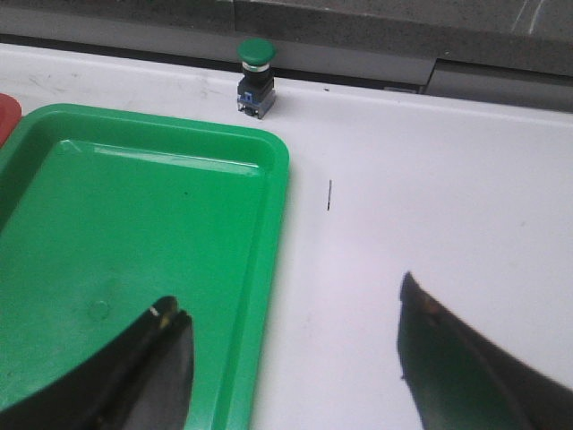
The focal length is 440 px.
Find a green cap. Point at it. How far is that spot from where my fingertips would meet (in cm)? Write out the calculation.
Where the fingertips would meet: pixel (295, 325), depth ≈ 11.7 cm
Green cap: pixel (255, 51), depth ≈ 44.0 cm
Forward = object depth − fingertip depth = 44.0 − 11.7 = 32.3 cm
Right of the fingertips ≈ -3.1 cm
Down from the fingertips ≈ -18.4 cm
Distance = √(forward² + right² + down²) = √(32.3² + (-3.1)² + (-18.4)²) = 37.3 cm
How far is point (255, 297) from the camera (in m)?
0.33
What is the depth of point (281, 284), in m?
0.37
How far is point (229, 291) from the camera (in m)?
0.36
